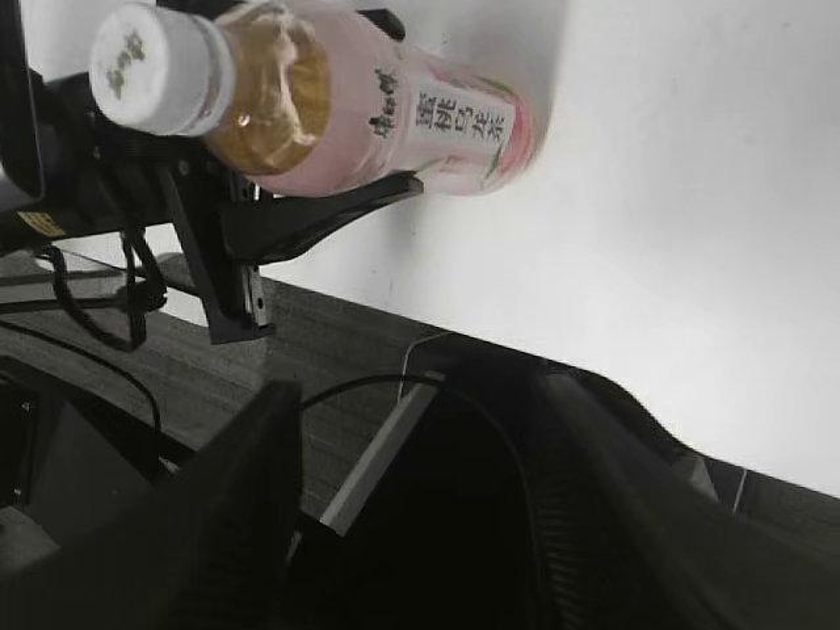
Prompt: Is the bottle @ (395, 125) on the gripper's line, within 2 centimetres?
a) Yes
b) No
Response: b)

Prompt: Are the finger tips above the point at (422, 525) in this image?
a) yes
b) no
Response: a)

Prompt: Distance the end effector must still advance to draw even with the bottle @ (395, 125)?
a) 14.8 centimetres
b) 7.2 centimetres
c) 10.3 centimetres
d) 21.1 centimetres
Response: c)

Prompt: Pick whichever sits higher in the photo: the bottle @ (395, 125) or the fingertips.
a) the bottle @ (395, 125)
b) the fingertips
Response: a)

